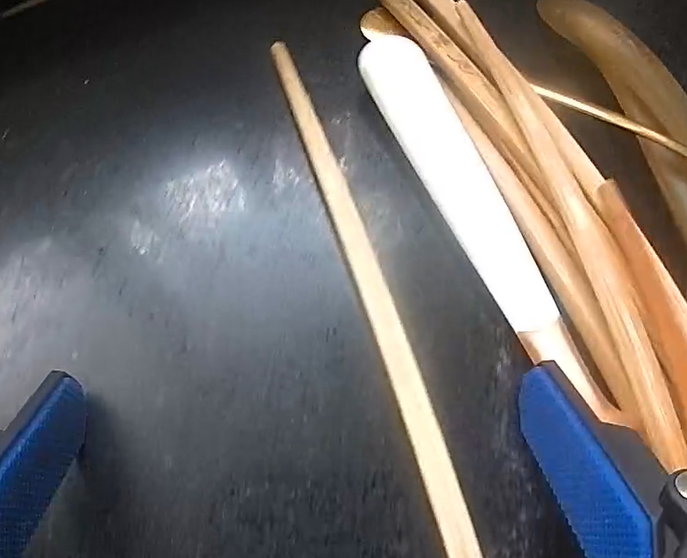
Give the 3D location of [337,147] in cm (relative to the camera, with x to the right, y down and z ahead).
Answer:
(-0.1, -3.5, 14.7)

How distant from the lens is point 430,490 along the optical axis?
0.362 ft

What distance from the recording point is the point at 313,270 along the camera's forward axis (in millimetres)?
131

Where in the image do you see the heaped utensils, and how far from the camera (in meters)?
[550,212], 0.130 meters

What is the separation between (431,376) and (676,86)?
121mm

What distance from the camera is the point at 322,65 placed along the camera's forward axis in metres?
0.16

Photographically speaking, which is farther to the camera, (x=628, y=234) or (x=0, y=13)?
(x=0, y=13)

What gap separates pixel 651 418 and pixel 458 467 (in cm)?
4.4

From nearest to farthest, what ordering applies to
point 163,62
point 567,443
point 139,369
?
point 567,443 < point 139,369 < point 163,62

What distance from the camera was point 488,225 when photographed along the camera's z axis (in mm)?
130

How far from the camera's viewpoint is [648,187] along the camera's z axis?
0.14 metres

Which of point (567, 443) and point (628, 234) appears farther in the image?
point (628, 234)

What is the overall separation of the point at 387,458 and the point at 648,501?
0.06 meters

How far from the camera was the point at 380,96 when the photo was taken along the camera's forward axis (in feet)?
0.48

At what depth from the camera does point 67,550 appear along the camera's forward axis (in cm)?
10.0

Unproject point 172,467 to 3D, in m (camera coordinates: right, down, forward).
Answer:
(-0.035, 0.041, 0.110)

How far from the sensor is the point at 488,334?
0.416 ft

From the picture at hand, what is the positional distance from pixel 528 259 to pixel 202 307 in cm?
7.7
